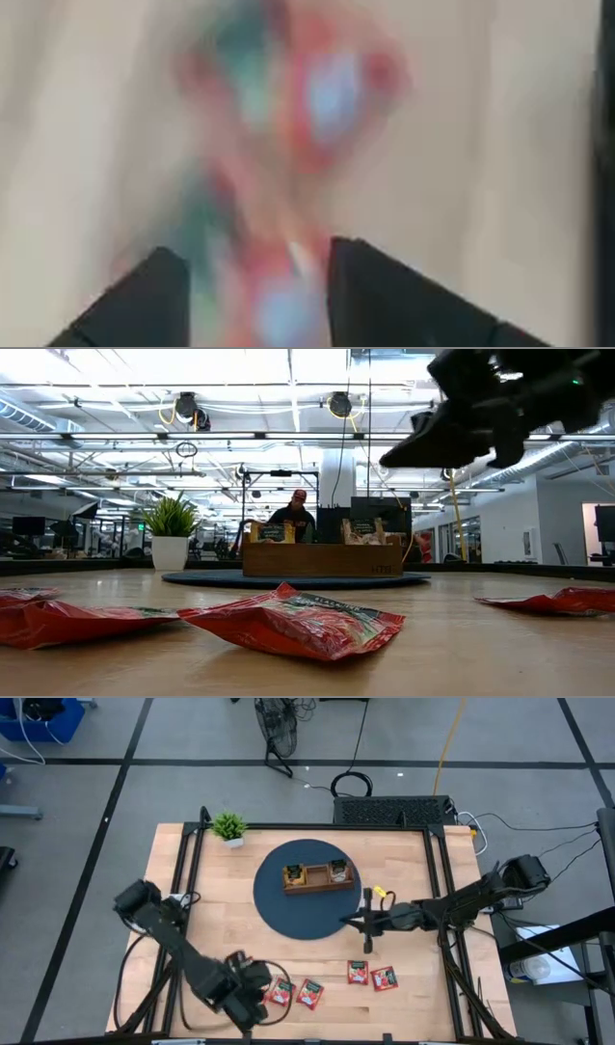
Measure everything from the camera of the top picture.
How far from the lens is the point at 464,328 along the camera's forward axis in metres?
0.08

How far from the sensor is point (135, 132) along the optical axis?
0.26m

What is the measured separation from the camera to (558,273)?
0.889 feet

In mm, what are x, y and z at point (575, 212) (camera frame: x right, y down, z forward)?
(97, 14, 277)

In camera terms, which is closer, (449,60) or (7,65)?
(7,65)

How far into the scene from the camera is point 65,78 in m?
0.26

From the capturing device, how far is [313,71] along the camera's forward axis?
0.888ft

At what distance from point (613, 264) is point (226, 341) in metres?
0.14

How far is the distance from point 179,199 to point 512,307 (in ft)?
0.41

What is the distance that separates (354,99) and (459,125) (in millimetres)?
41

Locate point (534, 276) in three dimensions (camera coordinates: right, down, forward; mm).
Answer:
(80, 37, 269)

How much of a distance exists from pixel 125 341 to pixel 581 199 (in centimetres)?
24.0

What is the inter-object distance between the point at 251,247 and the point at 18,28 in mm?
124

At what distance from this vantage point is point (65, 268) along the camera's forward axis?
242 mm

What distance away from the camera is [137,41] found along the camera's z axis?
0.860 ft

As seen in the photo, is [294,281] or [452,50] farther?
[452,50]

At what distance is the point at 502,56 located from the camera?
28.4cm

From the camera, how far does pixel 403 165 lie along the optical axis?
26.9 cm

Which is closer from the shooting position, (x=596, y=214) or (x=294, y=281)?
(x=294, y=281)

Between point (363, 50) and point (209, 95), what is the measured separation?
6.3 centimetres

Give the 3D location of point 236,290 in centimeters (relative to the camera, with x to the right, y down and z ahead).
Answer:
(-2.6, 4.1, 24.9)
